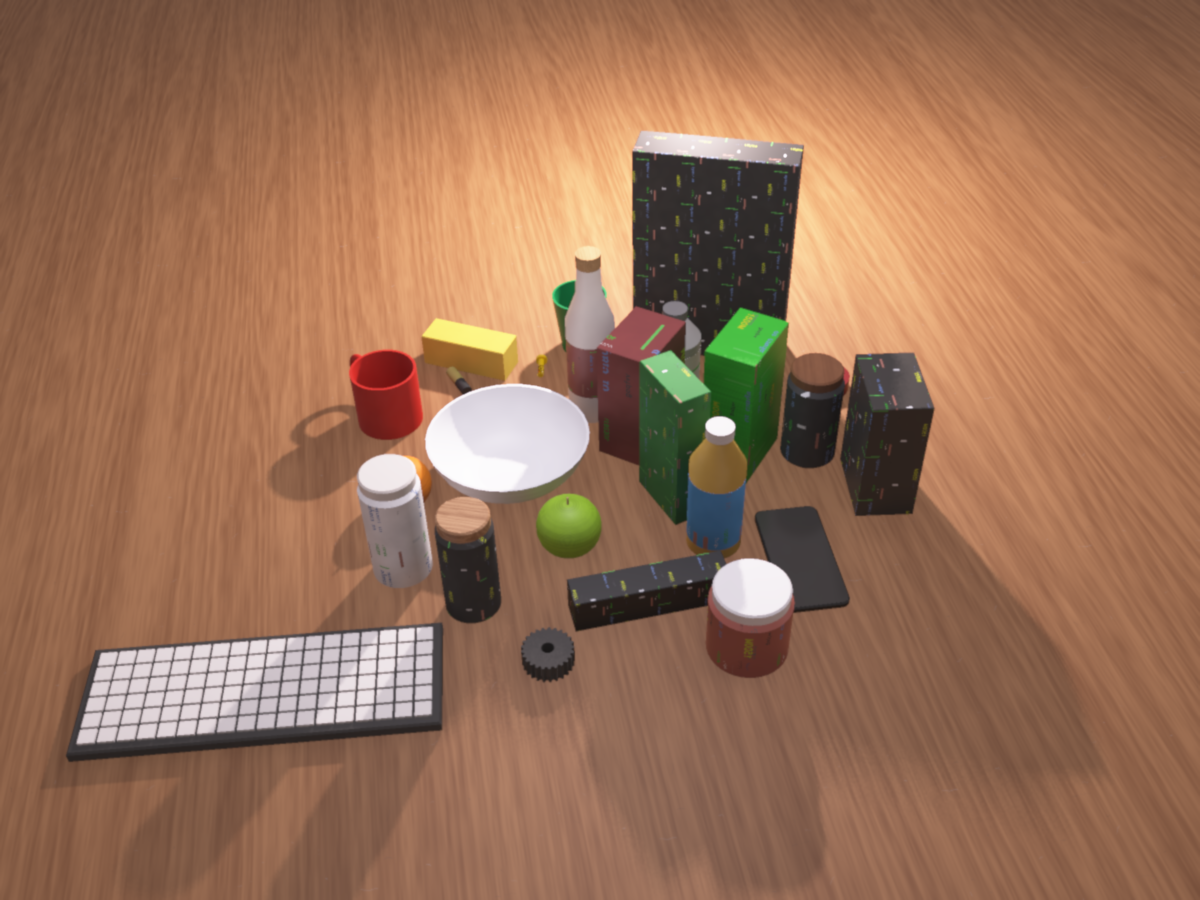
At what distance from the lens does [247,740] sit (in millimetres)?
1187

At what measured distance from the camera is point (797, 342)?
1671 millimetres

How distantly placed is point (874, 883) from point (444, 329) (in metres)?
0.891

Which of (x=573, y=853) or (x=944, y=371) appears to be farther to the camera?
(x=944, y=371)

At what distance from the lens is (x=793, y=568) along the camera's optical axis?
1.348 m

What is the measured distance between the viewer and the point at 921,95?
222.1 cm

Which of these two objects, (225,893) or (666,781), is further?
(666,781)

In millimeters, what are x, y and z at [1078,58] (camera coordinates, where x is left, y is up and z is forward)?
(-903, 739, 2326)

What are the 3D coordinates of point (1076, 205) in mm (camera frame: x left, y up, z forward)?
(-745, 382, 1926)

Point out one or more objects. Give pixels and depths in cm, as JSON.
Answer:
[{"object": "bowl", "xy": [507, 442], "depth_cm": 151.7}, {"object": "jar", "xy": [812, 410], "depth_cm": 141.4}]

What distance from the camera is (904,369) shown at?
53.69 inches

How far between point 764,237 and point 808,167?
22.66 inches

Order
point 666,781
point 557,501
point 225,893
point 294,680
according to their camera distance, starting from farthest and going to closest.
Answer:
1. point 557,501
2. point 294,680
3. point 666,781
4. point 225,893

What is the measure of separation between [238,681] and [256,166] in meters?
1.114

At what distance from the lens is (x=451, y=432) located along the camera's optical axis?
1.492 m

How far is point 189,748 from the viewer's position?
46.73 inches

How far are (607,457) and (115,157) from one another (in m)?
1.146

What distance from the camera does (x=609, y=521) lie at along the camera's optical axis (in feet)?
4.657
